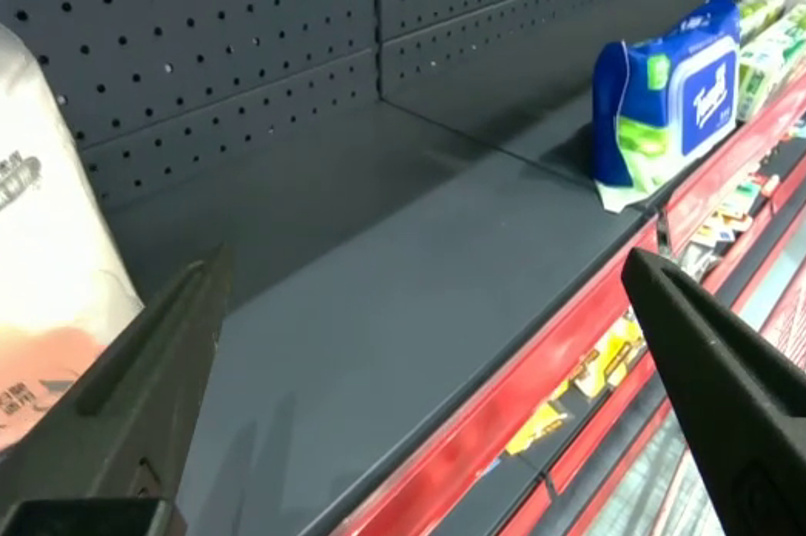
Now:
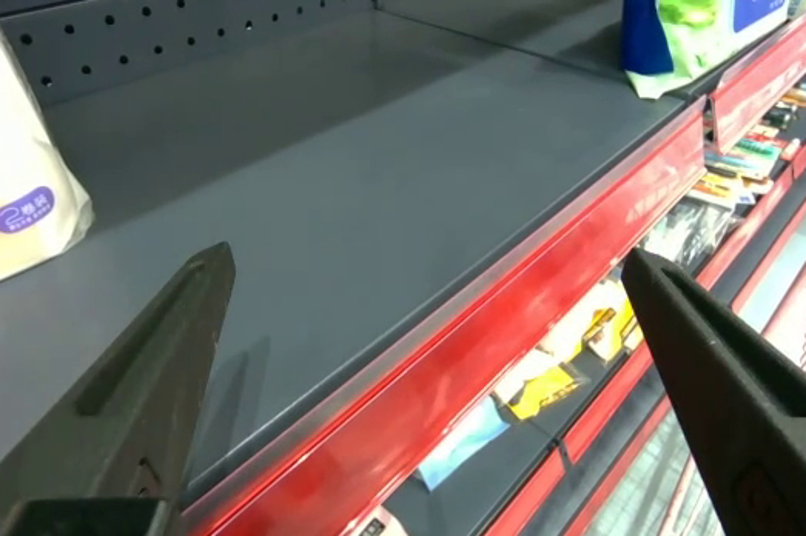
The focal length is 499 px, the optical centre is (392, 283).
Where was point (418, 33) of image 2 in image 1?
[418, 131]
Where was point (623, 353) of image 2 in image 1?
[606, 389]
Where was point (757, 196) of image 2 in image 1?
[737, 233]
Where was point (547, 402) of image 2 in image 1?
[536, 438]
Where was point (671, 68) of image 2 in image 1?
[631, 184]
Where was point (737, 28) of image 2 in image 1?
[685, 152]
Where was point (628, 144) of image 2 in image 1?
[591, 259]
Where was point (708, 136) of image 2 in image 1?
[662, 241]
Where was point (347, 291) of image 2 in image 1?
[364, 406]
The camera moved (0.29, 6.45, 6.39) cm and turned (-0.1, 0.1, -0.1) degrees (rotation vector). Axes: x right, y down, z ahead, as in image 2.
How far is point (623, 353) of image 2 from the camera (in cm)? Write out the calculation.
Same point in image 1: (606, 389)
Lens distortion: small
With the camera's turn undone = (606, 389) rotated by (0.1, -0.1, 0.1) degrees = (605, 388)
Parallax in y = 388 - 353 = 35 px
Pixels from centre = 388 - 283 = 105 px
Depth = (focal length · move down - pixels from centre · move ahead) / parallax = (499 · 6.45 - 105 · 6.39) / 35 = (3218.55 - 670.95) / 35 = 2547.6 / 35 = 72.8 cm
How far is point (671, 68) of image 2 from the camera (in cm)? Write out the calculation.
Same point in image 1: (631, 184)
Lens distortion: small
With the camera's turn undone = (631, 184) rotated by (0.1, -0.1, 0.1) degrees = (630, 184)
Parallax in y = 184 - 68 = 116 px
Pixels from centre = 184 - 283 = -99 px
Depth = (focal length · move down - pixels from centre · move ahead) / parallax = (499 · 6.45 - (-99) · 6.39) / 116 = (3218.55 - (-632.61)) / 116 = 3851.16 / 116 = 33.2 cm
